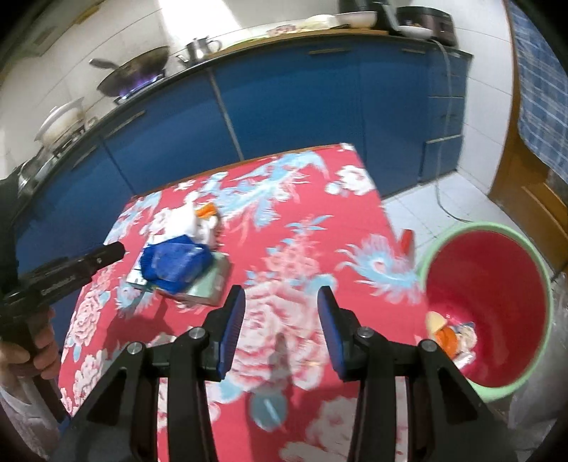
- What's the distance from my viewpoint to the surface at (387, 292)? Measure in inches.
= 7.2
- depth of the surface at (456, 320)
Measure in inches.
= 13.1
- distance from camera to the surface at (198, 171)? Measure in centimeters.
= 63.8
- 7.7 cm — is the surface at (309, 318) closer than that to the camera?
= no
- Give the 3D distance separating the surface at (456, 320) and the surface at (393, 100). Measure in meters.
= 0.770
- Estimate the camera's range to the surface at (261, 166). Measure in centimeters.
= 39.0
